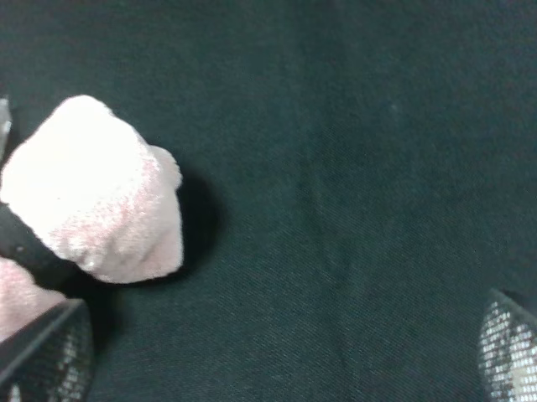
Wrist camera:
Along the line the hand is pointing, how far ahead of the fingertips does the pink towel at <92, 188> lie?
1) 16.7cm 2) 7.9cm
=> 1)
